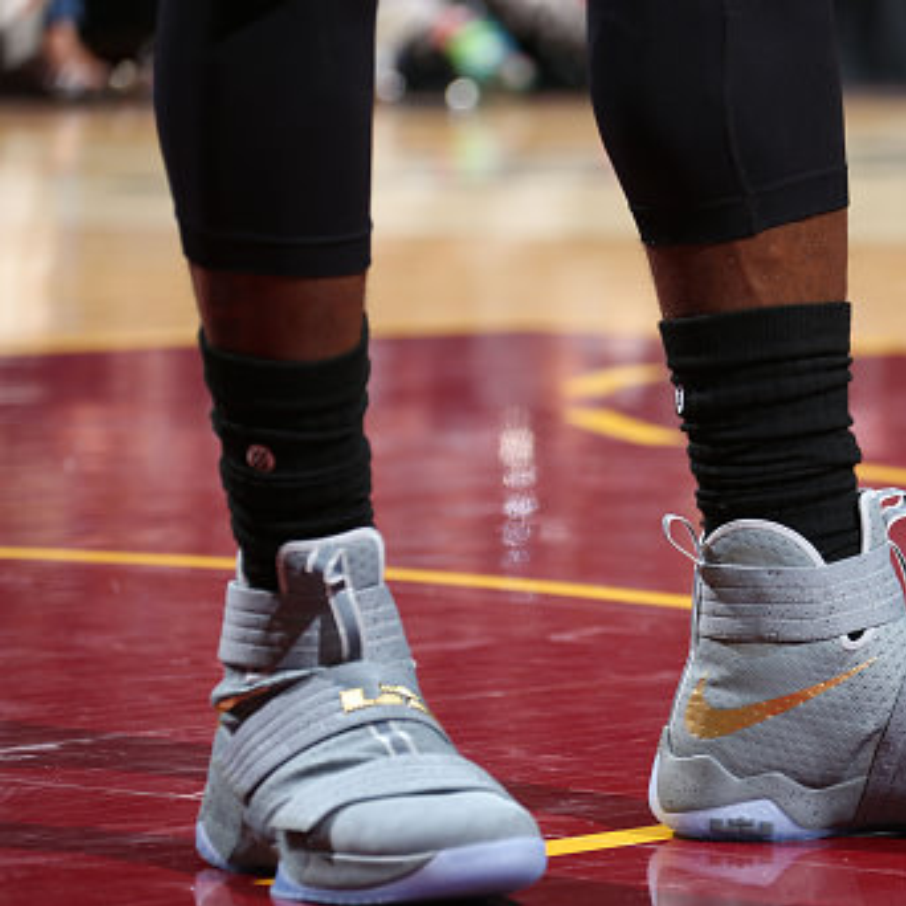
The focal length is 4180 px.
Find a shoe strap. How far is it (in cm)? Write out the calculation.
Location: (369, 788)
Edge pixels: (252, 811), (478, 766)
Size in pixels = √((478 − 252)² + (811 − 766)²) = 230 px
Real size ≈ 13.1 cm
Distance from the camera = focal length × real size / size in pixels = 4180 × 13.1 / 230 = 238.1 cm
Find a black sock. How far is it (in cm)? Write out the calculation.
Location: (772, 419)
Edge pixels: (735, 313), (827, 560)
Size in pixels = √((827 − 735)² + (560 − 313)²) = 264 px
Real size ≈ 15.6 cm
Distance from the camera = focal length × real size / size in pixels = 4180 × 15.6 / 264 = 247.0 cm
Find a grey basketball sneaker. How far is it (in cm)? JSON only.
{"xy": [878, 713], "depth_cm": 249.6}
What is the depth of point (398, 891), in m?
2.32
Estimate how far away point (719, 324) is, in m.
2.47
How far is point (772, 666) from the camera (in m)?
2.49
